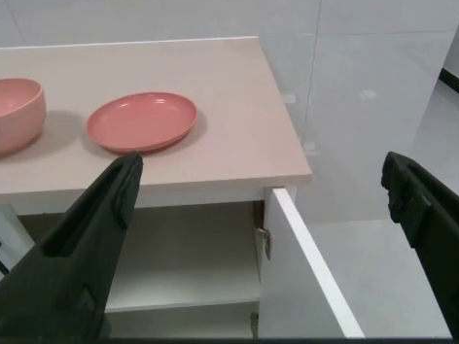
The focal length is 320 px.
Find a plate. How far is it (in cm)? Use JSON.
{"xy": [143, 120], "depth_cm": 51.6}
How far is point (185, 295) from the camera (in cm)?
65.6
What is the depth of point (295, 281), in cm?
37.9
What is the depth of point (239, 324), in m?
0.865
